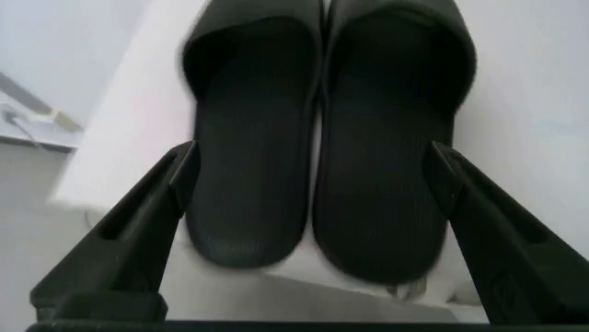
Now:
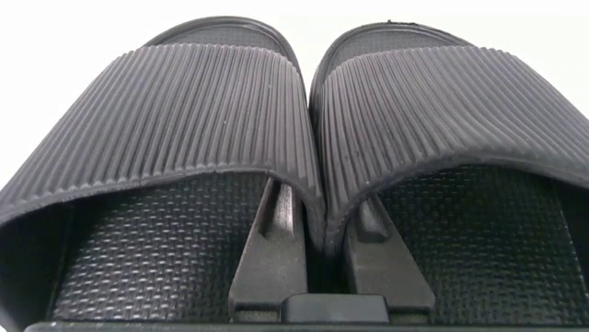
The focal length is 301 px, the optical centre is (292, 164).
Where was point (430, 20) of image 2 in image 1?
out of view
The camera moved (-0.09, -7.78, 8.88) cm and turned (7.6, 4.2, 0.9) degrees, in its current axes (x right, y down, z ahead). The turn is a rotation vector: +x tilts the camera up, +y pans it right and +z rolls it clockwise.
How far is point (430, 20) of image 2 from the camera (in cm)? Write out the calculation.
In image 1: out of view, so can't triangulate
Estimated depth ≈ 21.8 cm
